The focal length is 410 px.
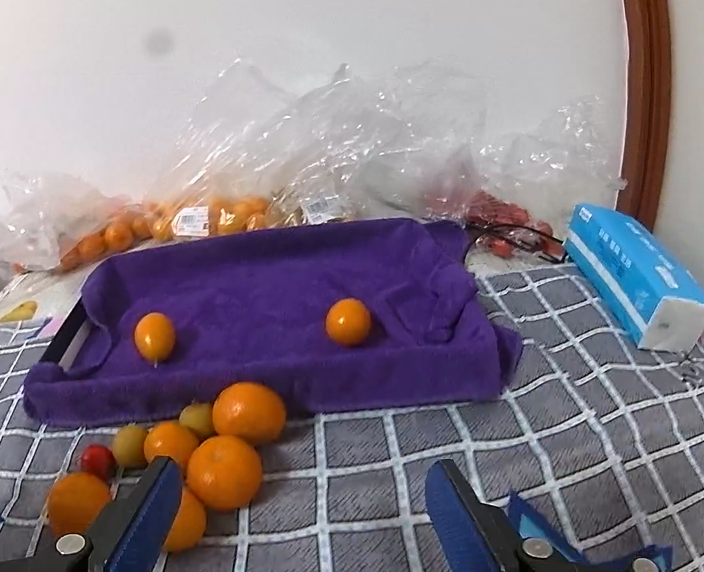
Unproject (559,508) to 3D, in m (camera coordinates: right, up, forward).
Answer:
(0.114, -0.110, 0.172)

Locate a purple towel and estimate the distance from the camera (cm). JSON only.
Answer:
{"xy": [269, 278], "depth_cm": 38.3}

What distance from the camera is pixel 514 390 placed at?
0.824 ft

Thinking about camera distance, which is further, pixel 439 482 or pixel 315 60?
pixel 315 60

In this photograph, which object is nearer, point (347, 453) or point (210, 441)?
point (210, 441)

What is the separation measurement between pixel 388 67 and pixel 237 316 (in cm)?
38.1

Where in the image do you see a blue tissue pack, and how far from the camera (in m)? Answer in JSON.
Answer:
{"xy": [640, 278], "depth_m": 0.273}

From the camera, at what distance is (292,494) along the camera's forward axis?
7.50 inches

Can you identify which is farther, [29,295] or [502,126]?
[502,126]

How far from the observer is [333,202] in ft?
1.44

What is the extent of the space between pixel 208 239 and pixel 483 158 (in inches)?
13.81

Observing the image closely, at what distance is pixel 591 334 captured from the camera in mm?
283

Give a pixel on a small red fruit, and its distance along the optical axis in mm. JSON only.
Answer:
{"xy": [97, 458], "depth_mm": 189}

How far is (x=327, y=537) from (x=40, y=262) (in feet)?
1.51

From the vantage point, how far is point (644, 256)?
286mm

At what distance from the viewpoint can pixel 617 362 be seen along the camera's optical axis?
25.6 cm

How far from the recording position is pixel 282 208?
0.45 m

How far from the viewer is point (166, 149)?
0.52 m

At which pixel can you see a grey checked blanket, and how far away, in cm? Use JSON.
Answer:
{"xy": [593, 410], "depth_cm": 21.6}

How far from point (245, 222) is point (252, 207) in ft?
0.08

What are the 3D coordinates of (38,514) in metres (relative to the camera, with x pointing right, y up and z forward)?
(-0.188, -0.130, 0.162)
